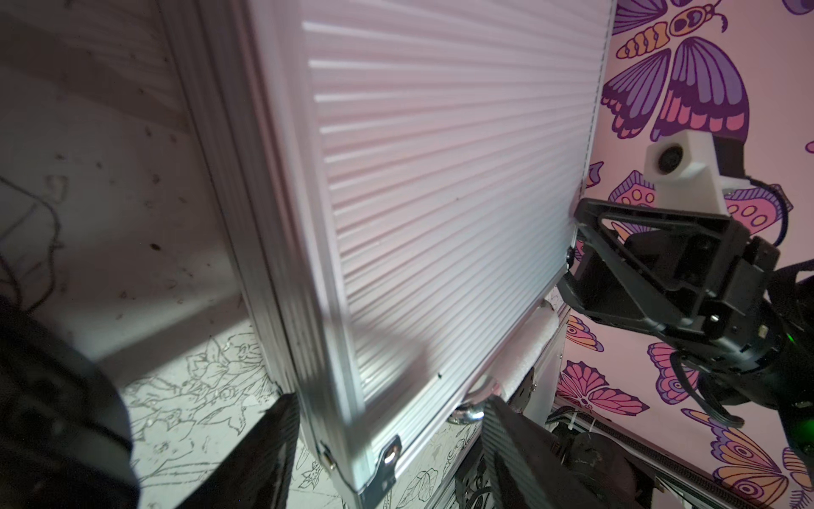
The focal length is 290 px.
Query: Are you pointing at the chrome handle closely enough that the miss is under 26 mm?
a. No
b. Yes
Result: a.
